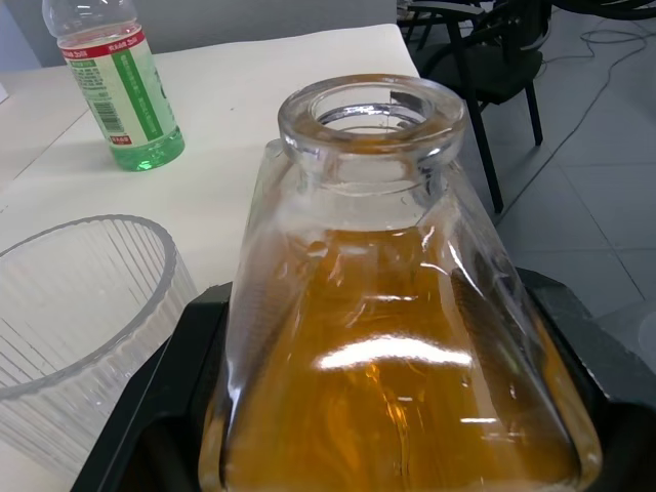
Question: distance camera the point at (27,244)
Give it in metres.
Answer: 0.137 m

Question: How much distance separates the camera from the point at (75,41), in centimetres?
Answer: 29.1 cm

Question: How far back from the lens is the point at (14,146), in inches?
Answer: 16.6 in

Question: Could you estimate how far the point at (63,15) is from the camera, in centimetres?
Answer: 28.4 cm

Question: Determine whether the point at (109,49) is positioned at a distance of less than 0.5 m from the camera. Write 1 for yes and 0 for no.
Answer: 1

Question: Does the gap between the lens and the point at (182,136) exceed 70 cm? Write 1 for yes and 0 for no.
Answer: 0

